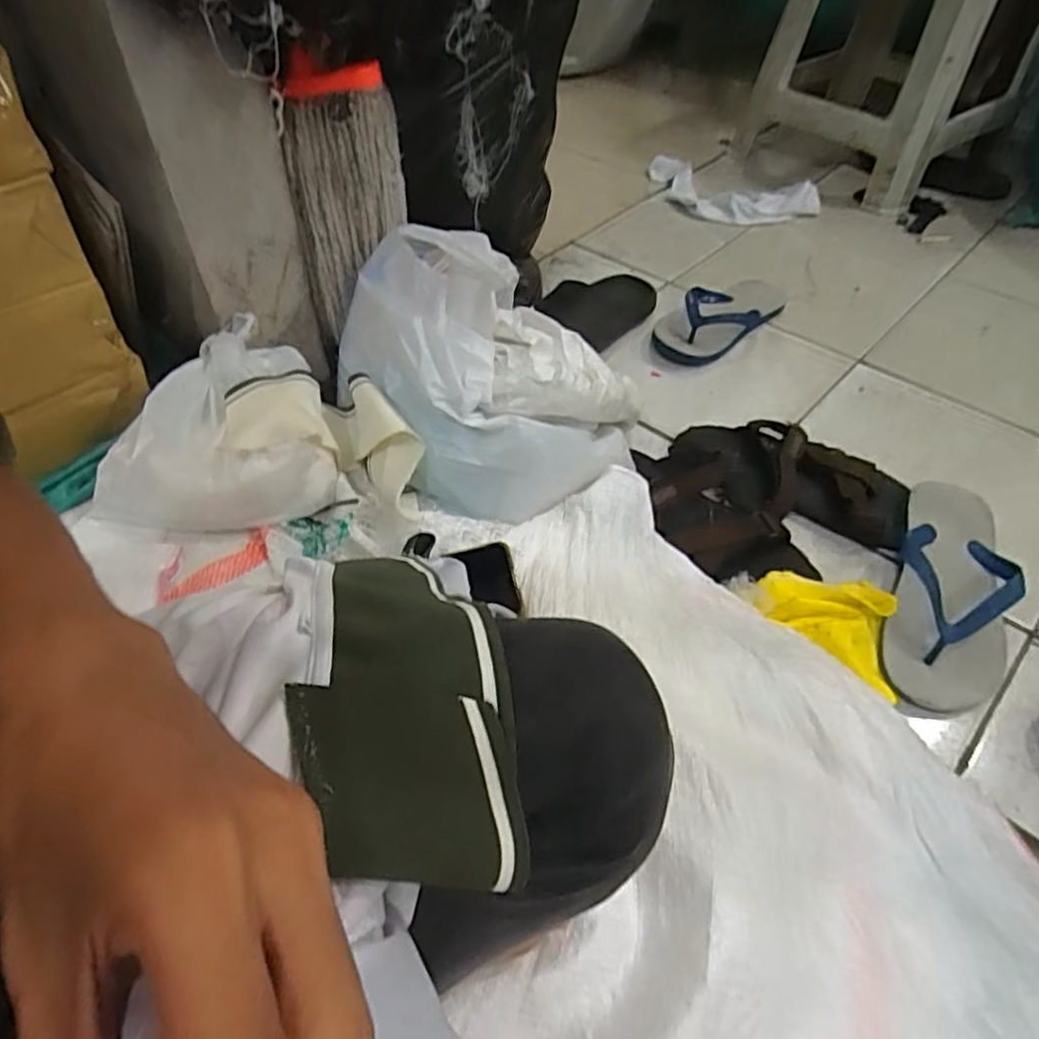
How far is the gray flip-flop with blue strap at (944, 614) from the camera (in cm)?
62.3
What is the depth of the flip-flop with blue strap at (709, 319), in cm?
92.6
